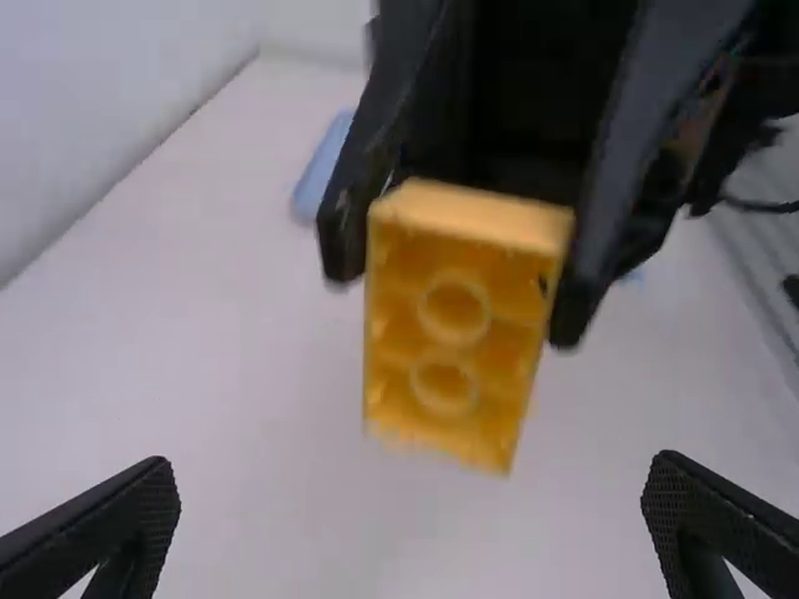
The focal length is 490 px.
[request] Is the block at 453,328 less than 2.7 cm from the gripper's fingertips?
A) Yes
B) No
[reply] B
